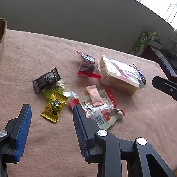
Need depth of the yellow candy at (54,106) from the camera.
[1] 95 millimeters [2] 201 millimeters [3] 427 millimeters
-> 2
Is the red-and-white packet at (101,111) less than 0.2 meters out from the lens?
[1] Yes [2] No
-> 2
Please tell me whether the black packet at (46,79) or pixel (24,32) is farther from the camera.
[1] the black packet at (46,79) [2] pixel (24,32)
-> 2
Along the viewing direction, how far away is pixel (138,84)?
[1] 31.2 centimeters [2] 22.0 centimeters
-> 1
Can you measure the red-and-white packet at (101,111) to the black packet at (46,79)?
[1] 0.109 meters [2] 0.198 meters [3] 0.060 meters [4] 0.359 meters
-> 1
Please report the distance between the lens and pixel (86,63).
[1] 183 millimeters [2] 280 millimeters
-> 2
